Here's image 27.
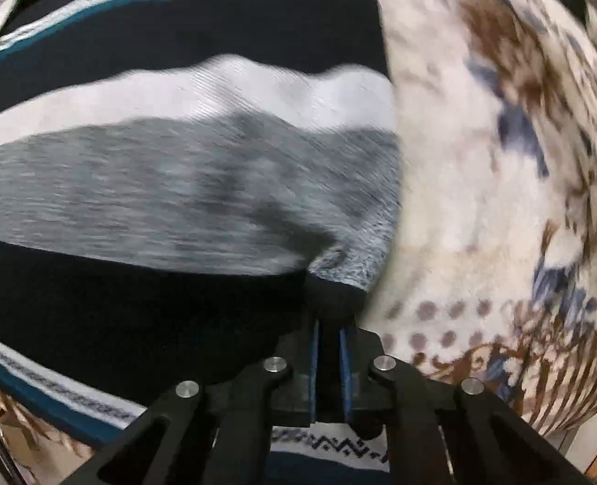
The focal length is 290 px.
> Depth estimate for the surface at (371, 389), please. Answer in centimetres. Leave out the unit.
7.1
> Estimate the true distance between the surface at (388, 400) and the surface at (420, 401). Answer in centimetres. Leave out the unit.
0.9
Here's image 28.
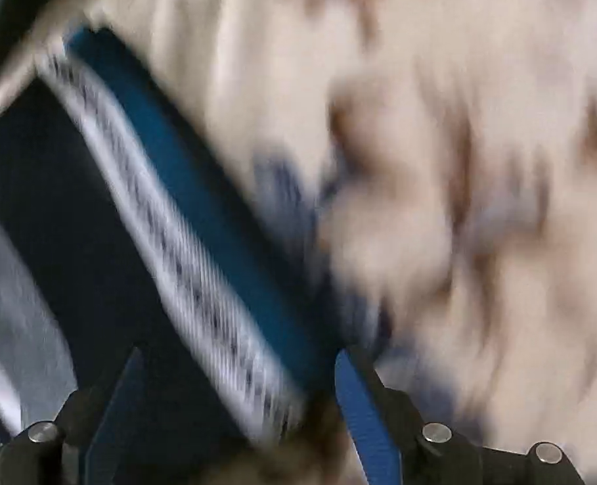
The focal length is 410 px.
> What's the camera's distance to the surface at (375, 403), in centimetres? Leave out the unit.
8.7
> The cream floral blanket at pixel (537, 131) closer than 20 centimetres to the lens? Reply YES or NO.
YES
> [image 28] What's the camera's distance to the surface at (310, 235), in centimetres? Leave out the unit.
18.6
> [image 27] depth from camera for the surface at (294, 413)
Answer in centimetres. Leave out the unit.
6.6
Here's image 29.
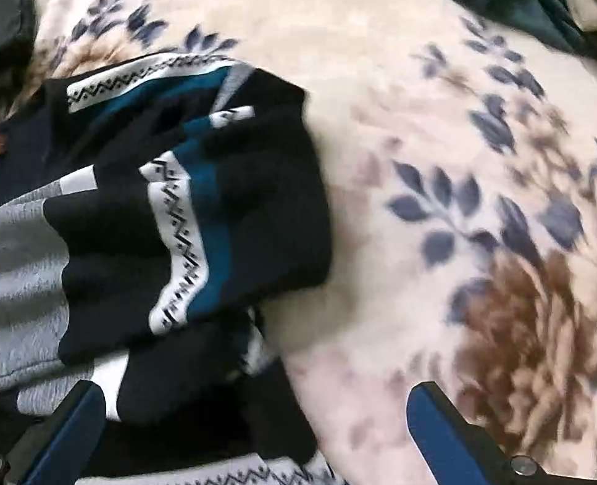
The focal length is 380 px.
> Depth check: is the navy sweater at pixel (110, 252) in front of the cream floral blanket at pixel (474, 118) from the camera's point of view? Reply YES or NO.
YES
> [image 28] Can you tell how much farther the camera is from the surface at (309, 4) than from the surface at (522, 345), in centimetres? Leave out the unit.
2.7
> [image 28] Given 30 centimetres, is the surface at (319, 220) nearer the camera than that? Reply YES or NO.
YES
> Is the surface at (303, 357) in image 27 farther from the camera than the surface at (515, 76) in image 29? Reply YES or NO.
NO
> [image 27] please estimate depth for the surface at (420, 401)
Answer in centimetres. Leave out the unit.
6.1
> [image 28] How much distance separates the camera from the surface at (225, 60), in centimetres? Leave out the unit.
19.6
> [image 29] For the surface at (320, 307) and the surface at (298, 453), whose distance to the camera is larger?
surface at (320, 307)
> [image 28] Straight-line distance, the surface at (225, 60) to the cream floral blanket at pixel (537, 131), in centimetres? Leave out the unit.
15.4
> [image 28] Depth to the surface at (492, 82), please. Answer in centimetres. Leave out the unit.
14.7
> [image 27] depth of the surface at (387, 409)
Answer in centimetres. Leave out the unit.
6.4
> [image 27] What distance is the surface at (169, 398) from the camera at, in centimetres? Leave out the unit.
6.6
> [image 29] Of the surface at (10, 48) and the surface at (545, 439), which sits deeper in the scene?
surface at (10, 48)
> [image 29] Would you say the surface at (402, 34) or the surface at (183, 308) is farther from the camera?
surface at (402, 34)
